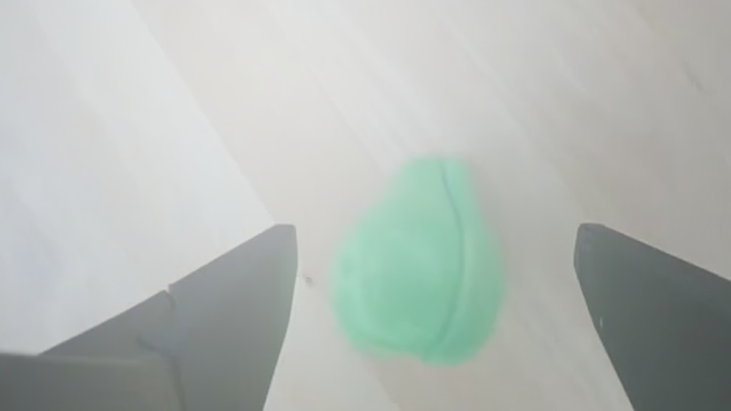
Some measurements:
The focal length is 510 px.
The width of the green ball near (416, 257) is 4.7 cm.
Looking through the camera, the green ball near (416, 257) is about 13.0 cm away.
